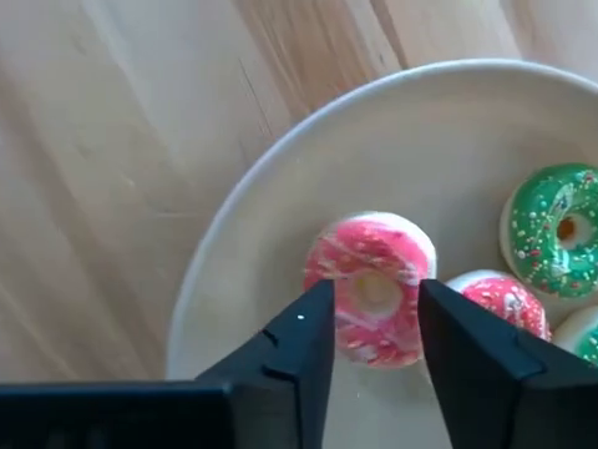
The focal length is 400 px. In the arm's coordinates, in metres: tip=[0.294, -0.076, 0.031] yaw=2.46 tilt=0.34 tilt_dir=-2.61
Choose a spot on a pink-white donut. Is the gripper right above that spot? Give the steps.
Pink-white donut: pixel (368, 277)
Where the gripper would land: (372, 281)
Offset right in the picture ≈ -0.001 m
Offset up in the picture ≈ 0.002 m
Picture right, in the arm's axes = (cos(yaw), sin(yaw)) = (cos(2.46), sin(2.46)) = (-0.777, 0.630)
Picture up, in the arm's axes = (-sin(yaw), cos(yaw)) = (-0.630, -0.777)
Move = offset right × picture right + offset up × picture up = -0.001 × (-0.777, 0.630) + 0.002 × (-0.630, -0.777) = (0.000, -0.002) m
Goal = tip + move = (0.294, -0.076) + (0.000, -0.002) = (0.294, -0.078) m
Length of the move = √(0.000² + (-0.002)²) = 0.002 m
Lined up (within 0.02 m)? 0.002 < 0.02, so yes
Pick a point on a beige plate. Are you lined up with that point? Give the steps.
Beige plate: pixel (251, 250)
Where the gripper would land: (372, 281)
Offset right in the picture ≈ -0.038 m
Offset up in the picture ≈ 0.010 m
Picture right, in the arm's axes = (cos(yaw), sin(yaw)) = (cos(2.46), sin(2.46)) = (-0.777, 0.630)
Picture up, in the arm's axes = (-sin(yaw), cos(yaw)) = (-0.630, -0.777)
Move = offset right × picture right + offset up × picture up = -0.038 × (-0.777, 0.630) + 0.010 × (-0.630, -0.777) = (0.023, -0.032) m
Goal = tip + move = (0.294, -0.076) + (0.023, -0.032) = (0.317, -0.108) m
Length of the move = √(0.023² + (-0.032)²) = 0.039 m
Lined up (within 0.02 m)? 0.039 ≥ 0.02, so no
